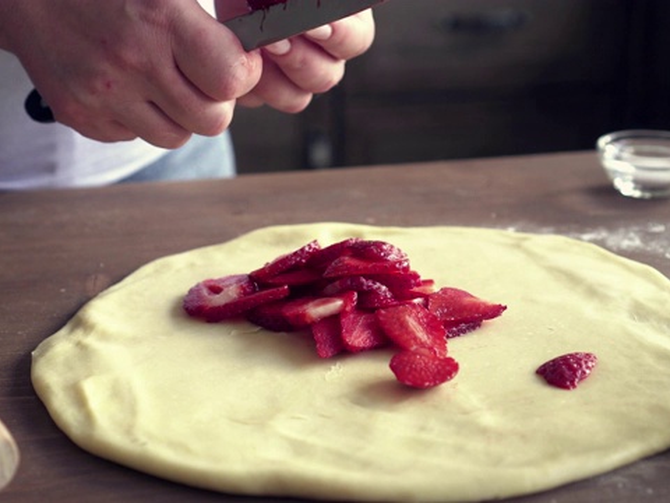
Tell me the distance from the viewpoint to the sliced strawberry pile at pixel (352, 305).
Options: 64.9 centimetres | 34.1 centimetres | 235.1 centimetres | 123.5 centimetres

64.9 centimetres

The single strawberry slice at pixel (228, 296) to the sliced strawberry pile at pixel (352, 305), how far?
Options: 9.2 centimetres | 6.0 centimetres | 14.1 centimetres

6.0 centimetres

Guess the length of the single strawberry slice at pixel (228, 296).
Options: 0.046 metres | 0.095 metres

0.046 metres

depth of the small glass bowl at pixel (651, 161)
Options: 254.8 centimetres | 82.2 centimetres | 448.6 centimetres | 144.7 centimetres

82.2 centimetres

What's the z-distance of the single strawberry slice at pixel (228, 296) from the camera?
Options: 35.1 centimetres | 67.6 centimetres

67.6 centimetres

